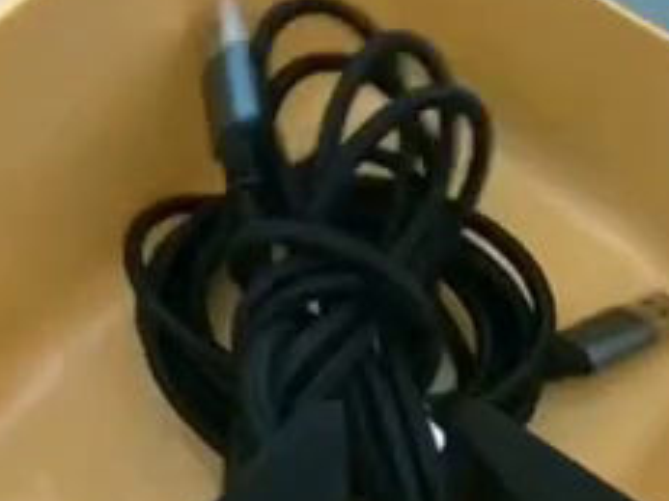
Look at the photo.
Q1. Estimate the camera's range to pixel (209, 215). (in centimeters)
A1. 19.7 cm

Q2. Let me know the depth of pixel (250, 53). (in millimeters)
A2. 191 mm

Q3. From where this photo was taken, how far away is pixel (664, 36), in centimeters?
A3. 19.0 cm

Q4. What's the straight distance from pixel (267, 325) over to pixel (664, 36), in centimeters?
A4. 9.9 cm

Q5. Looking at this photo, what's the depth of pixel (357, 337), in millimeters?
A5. 165 mm

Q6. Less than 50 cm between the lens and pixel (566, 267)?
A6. yes

